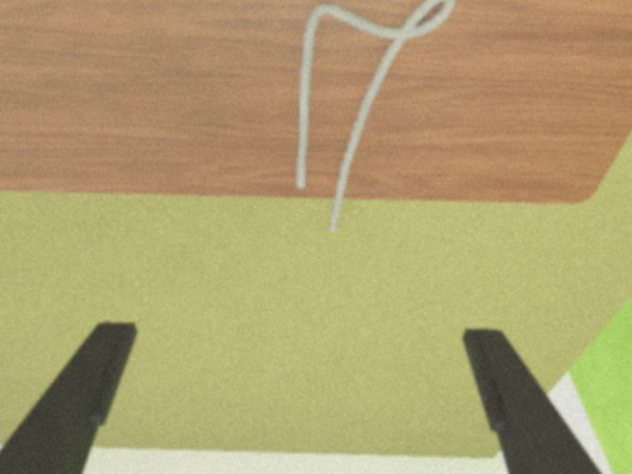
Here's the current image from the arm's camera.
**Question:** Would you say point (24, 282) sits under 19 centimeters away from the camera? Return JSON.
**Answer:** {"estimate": false}

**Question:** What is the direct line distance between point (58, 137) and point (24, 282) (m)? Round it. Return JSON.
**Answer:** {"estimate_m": 0.20}

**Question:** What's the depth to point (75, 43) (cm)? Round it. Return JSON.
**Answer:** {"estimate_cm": 26}

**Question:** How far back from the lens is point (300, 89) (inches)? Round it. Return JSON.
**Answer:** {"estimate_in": 11}

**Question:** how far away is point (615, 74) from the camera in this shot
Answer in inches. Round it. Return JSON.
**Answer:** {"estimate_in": 11}

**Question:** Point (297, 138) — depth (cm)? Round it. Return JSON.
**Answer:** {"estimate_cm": 31}

